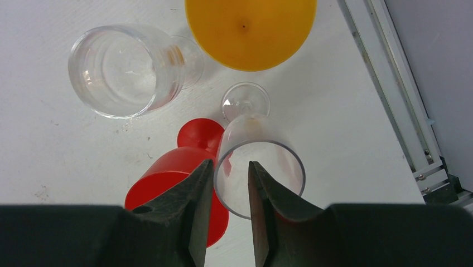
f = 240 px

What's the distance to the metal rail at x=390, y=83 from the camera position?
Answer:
344 mm
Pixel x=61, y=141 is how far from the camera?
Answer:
352 mm
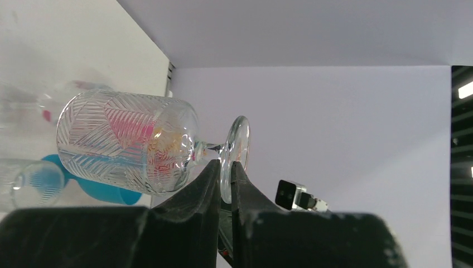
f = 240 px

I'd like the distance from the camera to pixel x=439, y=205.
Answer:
725 mm
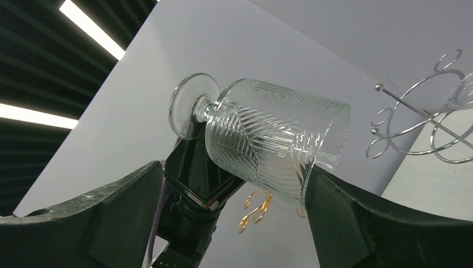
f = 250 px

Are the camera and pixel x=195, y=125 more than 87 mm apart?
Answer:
yes
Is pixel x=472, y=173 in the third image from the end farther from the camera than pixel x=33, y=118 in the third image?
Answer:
no
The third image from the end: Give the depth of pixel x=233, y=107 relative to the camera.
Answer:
339 mm
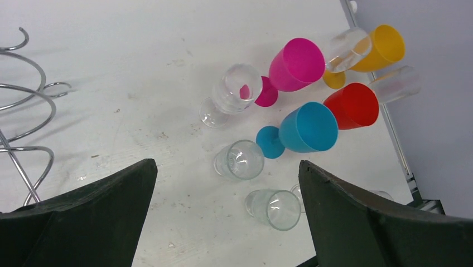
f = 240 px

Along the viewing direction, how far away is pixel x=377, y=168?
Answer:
635 mm
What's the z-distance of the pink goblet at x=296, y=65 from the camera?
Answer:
436 mm
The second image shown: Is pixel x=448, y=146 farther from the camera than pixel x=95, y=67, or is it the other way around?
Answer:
pixel x=448, y=146
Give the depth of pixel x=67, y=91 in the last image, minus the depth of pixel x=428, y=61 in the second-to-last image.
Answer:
-173 mm
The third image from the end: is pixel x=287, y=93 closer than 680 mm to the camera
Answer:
no
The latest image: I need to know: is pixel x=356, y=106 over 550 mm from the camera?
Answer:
no
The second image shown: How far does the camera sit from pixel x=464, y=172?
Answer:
2311 mm
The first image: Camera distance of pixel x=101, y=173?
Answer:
369 mm
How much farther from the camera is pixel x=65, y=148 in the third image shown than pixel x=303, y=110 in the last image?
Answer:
380 mm
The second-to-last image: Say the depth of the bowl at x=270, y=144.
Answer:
145 mm
